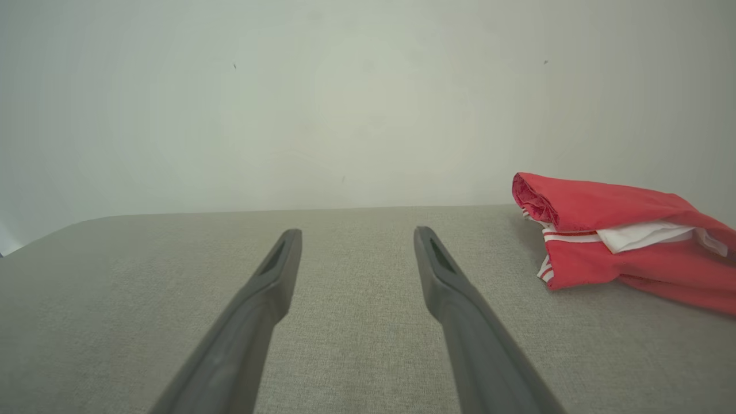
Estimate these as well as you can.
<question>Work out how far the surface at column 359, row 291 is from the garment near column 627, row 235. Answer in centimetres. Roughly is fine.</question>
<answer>It comes to 24 cm.</answer>
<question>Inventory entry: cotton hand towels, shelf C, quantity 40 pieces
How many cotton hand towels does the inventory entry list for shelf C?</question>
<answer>The entry lists 40 pieces.</answer>
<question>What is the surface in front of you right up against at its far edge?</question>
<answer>The grey surface is next to a pale, plain wall.</answer>
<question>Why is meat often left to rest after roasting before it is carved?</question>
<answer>Resting helps the meat keep its juices when it is cut.</answer>
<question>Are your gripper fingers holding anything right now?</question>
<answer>No, there is nothing between my gripper fingers.</answer>
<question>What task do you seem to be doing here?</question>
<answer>Probably folding or picking up clothing</answer>
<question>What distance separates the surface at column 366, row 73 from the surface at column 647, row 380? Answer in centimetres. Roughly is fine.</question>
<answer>About 56 cm, straight-line.</answer>
